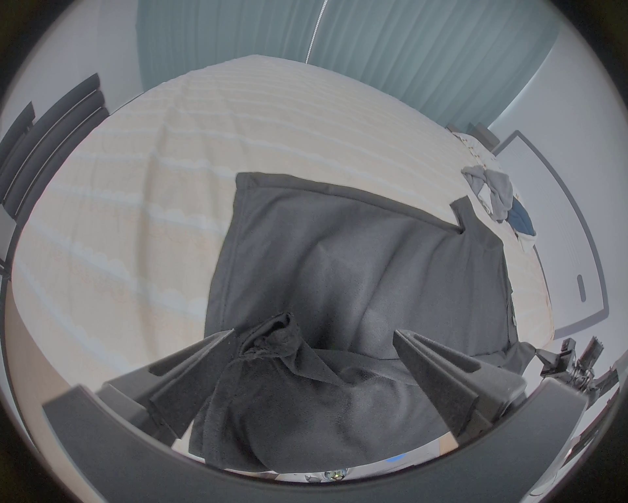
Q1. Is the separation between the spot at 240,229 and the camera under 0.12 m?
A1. no

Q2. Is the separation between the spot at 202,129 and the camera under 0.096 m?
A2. no

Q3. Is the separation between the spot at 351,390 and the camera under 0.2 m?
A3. yes

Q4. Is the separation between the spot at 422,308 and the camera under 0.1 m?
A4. no

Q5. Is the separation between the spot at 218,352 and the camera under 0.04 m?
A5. no

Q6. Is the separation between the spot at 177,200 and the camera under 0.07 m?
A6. no

